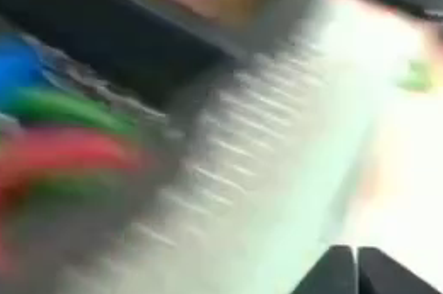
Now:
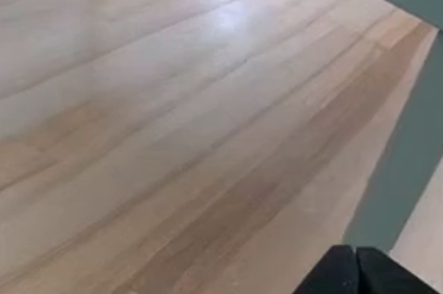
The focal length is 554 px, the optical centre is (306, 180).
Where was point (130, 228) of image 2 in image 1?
out of view
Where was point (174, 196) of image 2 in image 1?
out of view
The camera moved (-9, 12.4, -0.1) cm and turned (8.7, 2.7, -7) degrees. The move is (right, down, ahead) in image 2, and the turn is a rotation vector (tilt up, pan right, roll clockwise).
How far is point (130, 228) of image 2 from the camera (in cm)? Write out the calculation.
Match in image 1: out of view, so can't triangulate
Estimated depth: about 23.5 cm
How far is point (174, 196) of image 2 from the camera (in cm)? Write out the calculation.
Match in image 1: out of view, so can't triangulate
Estimated depth: about 25.6 cm
